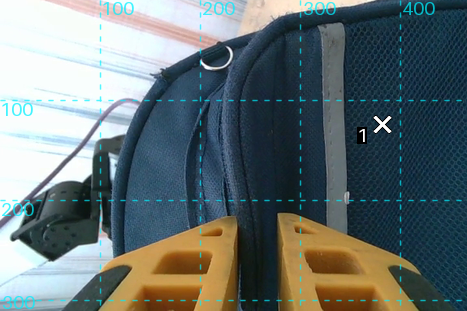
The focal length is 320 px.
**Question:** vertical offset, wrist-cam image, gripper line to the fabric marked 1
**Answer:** 1.7 centimeters up

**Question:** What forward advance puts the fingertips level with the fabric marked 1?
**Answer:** 3.4 centimeters

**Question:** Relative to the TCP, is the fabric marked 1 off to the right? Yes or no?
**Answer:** Yes

